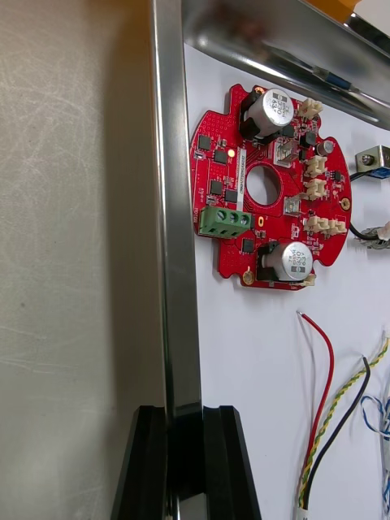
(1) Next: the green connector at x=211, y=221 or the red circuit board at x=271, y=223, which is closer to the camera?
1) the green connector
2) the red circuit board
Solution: 1) the green connector
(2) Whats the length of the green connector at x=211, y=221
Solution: 0.7 inches
